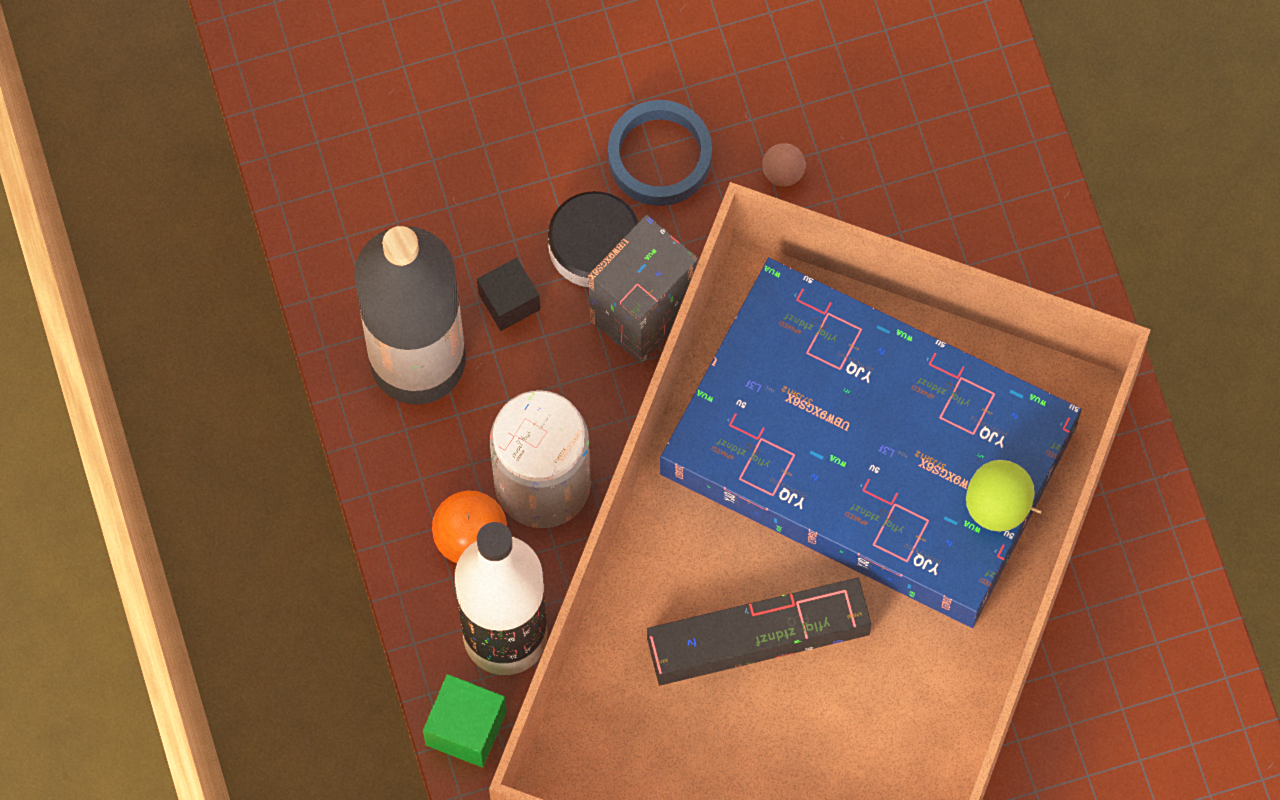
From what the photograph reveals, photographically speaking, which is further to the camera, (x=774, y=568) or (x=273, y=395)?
(x=273, y=395)

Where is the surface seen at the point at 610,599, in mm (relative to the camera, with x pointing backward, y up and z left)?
(-4416, -180, 27)

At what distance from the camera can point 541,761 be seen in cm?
436.9

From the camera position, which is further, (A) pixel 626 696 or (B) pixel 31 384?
(B) pixel 31 384

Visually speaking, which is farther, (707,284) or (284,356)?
(284,356)

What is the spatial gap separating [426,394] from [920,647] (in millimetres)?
504

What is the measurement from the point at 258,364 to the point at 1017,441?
1.26 metres

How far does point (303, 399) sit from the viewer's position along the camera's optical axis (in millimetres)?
5390

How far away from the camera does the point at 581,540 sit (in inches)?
174.67

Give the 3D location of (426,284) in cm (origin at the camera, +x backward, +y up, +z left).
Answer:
(-423.7, 10.0, 18.5)

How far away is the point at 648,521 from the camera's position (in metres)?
4.44

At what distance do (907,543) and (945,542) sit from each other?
34 mm

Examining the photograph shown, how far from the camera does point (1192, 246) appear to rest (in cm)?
544.1

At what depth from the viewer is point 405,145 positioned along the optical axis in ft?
14.95

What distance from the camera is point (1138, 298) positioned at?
17.789 ft

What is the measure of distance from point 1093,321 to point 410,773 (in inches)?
46.81

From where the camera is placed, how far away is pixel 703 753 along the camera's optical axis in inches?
172.09
